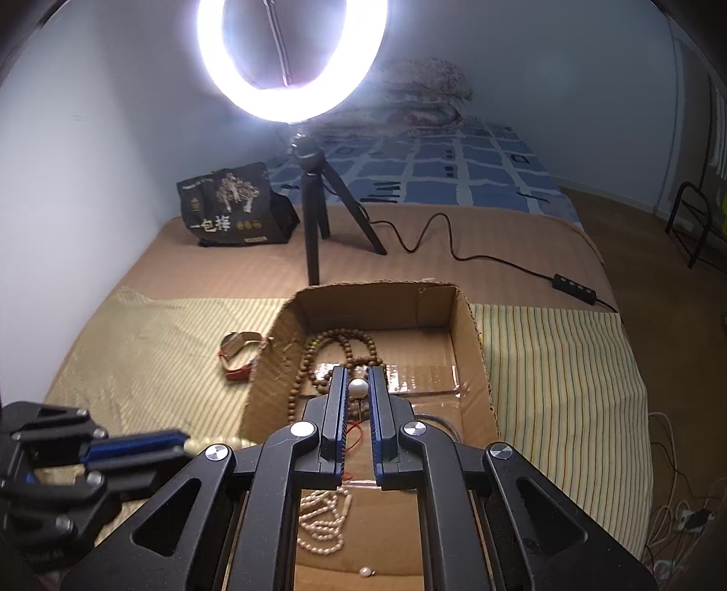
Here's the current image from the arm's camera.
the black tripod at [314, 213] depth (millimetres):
321
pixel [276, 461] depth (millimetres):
63
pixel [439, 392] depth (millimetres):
228
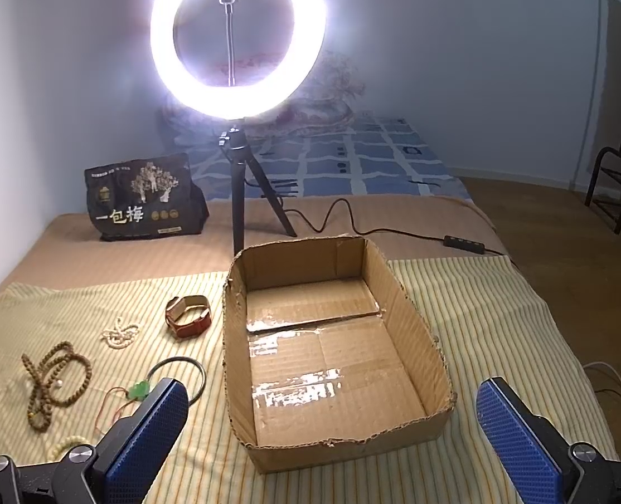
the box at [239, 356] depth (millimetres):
303
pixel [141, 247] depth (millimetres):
557
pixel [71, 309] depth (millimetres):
417
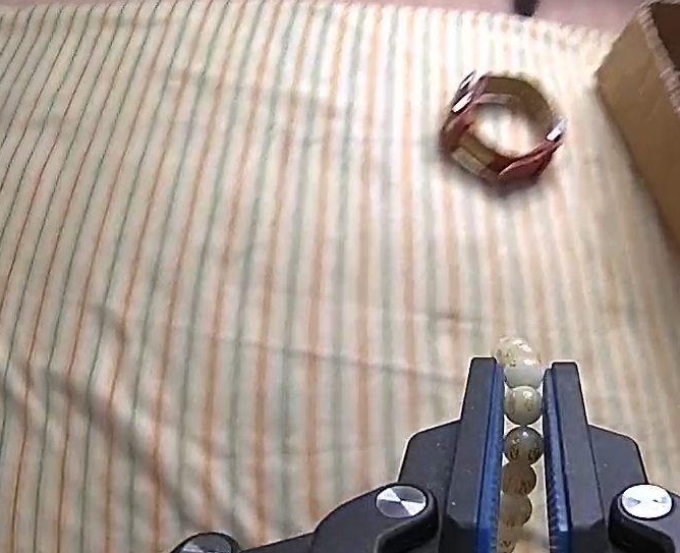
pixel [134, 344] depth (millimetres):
223
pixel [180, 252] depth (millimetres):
243
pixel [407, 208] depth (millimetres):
264
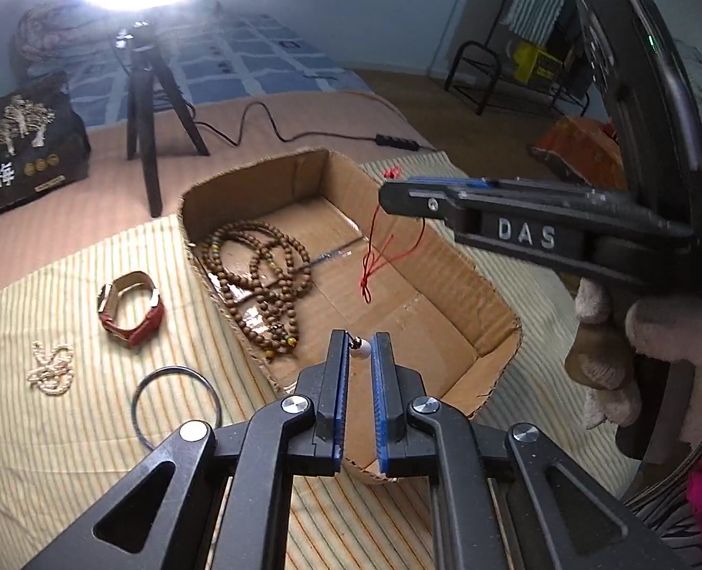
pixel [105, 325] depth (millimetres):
198
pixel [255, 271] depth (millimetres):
252
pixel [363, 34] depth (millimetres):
1353
